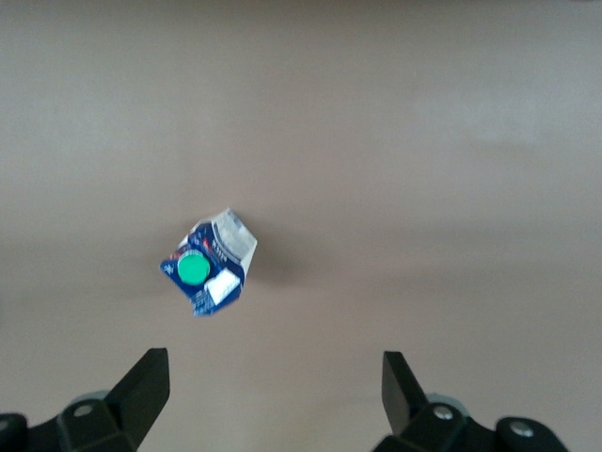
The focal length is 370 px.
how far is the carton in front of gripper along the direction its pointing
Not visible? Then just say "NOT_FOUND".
8.9 inches
